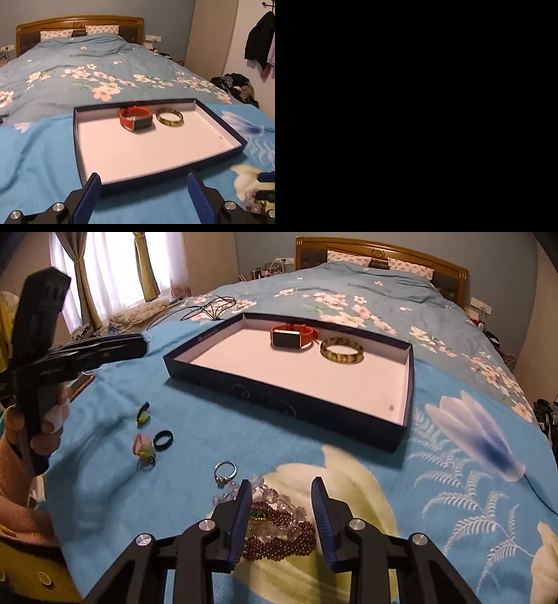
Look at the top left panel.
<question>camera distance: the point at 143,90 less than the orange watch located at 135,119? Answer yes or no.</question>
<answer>no</answer>
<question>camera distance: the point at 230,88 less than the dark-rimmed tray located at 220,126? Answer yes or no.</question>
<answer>no</answer>
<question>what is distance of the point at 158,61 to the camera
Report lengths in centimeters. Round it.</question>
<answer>128 centimeters</answer>
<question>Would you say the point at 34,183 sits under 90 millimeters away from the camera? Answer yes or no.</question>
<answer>no</answer>
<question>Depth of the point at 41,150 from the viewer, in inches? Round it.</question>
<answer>9 inches</answer>
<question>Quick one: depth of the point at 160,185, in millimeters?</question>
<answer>201 millimeters</answer>
